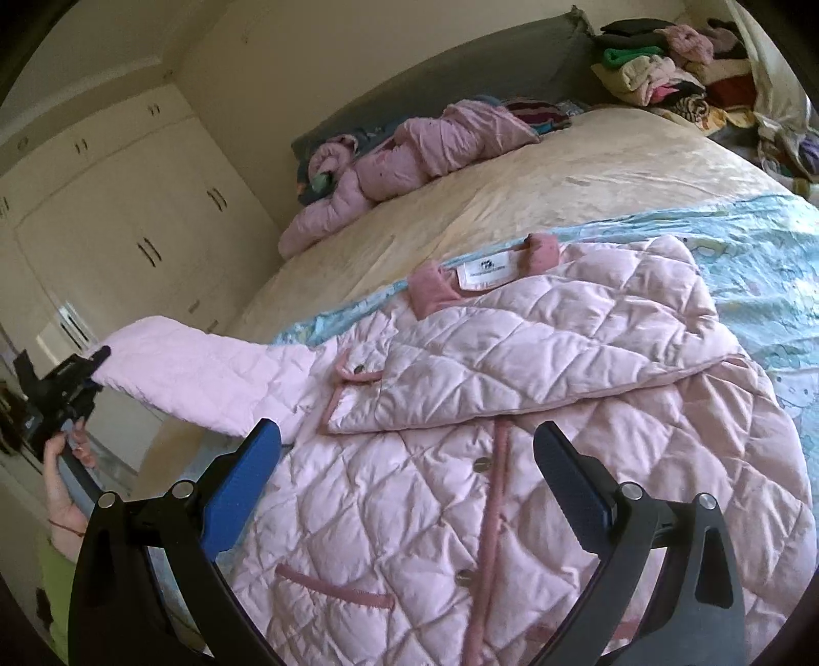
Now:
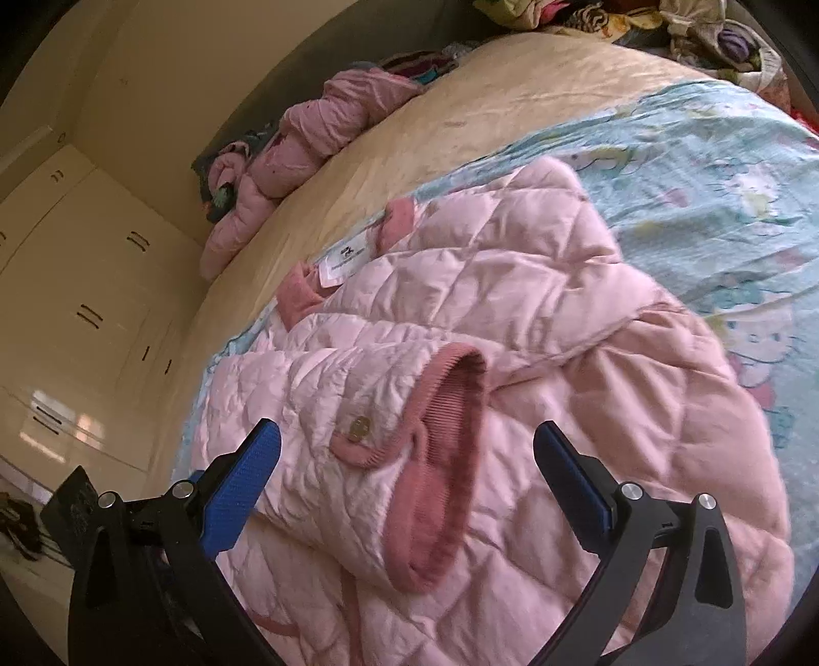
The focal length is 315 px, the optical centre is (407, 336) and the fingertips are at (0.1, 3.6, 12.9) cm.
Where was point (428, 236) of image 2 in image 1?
[587, 272]
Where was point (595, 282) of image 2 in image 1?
[707, 330]
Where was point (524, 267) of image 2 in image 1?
[662, 313]
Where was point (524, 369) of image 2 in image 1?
[662, 374]
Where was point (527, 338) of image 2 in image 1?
[664, 356]
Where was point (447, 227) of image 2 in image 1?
[604, 270]
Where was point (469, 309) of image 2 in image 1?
[622, 332]
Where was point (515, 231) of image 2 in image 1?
[655, 287]
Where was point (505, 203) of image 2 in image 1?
[647, 263]
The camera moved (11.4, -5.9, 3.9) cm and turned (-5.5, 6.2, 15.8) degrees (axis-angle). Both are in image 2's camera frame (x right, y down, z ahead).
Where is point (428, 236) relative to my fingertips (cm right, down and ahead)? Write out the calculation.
Same point in image 1: (587, 272)
Lens distortion: too large to triangulate
Estimated depth ≈ 27.1 cm
Right of the camera ≈ 1.9 cm
Down from the camera ≈ -8.9 cm
From the fingertips = (right, down, depth) - fingertips = (1.9, -8.9, 27.1) - (0.1, 3.6, 12.9) = (1.8, -12.5, 14.2) cm
Between the fingers? no
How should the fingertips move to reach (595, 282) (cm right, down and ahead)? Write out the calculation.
Same point in image 1: (707, 330)
Lens distortion: too large to triangulate
Estimated depth ≈ 16.3 cm
Right of the camera ≈ 11.3 cm
Down from the camera ≈ -3.2 cm
From the fingertips = (right, down, depth) - fingertips = (11.3, -3.2, 16.3) - (0.1, 3.6, 12.9) = (11.2, -6.8, 3.4) cm
Between the fingers? no
